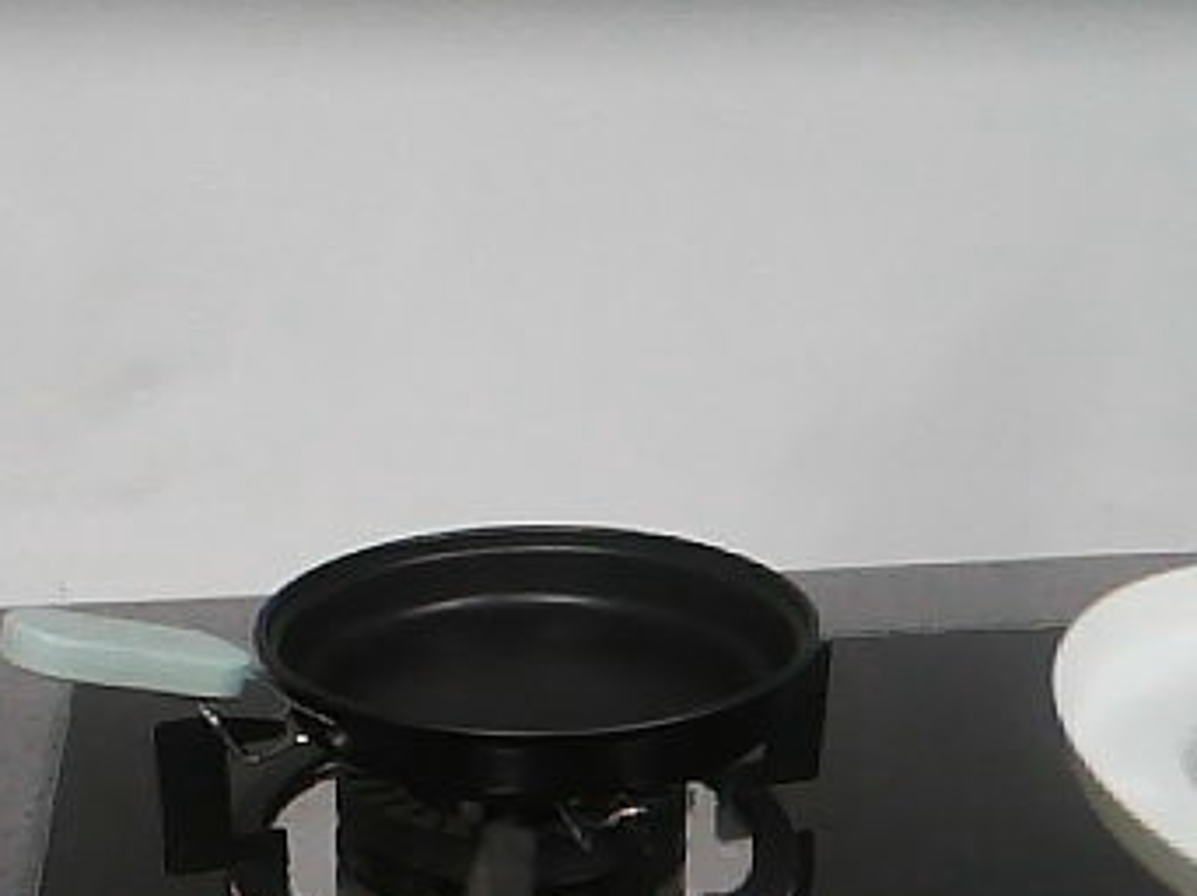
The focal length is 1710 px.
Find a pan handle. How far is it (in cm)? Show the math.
Position in the image: (75, 649)
Edge pixels: (1, 636), (253, 672)
Span in the image = √((253 − 1)² + (672 − 636)²) = 255 px
Physical span ≈ 6.6 cm
Depth = focal length × physical span / span in the image = 1710 × 6.6 / 255 = 44.3 cm
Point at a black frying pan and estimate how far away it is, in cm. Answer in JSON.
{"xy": [495, 666], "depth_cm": 56.1}
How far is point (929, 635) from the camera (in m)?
0.741
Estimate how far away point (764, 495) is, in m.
0.814
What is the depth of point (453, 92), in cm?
71.9
